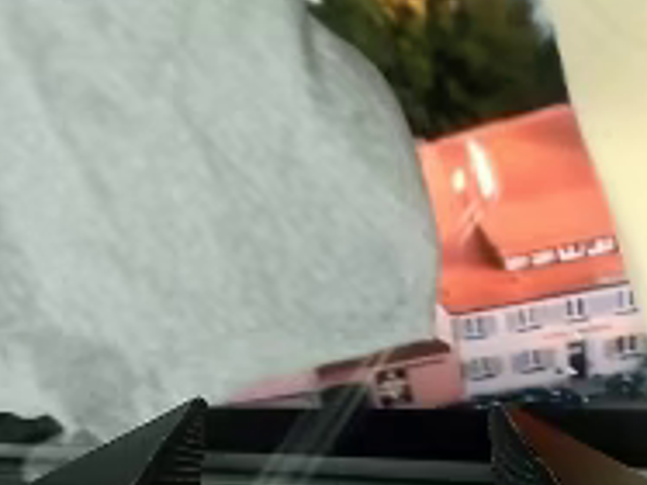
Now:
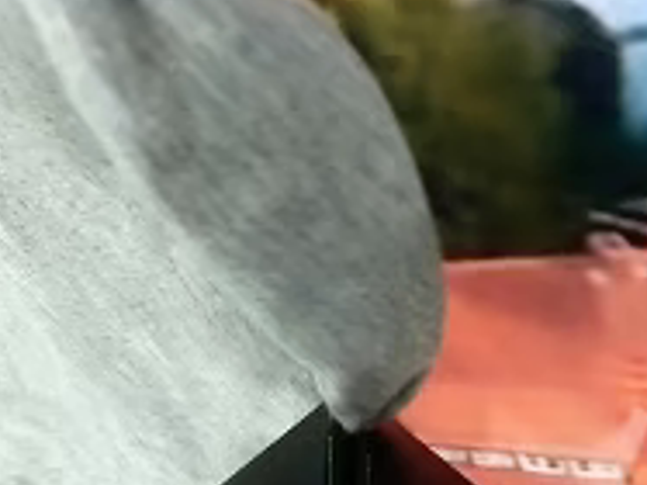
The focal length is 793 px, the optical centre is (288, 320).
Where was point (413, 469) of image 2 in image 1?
on the gripper
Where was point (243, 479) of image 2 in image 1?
on the gripper
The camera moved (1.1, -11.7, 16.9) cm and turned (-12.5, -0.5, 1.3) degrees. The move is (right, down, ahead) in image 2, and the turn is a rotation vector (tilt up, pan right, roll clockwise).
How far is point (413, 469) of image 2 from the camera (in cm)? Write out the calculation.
In image 1: it moves with the camera, so can't triangulate
Estimated depth ≈ 13.2 cm
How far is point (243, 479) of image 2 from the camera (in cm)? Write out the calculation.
In image 1: it moves with the camera, so can't triangulate
Estimated depth ≈ 13.1 cm
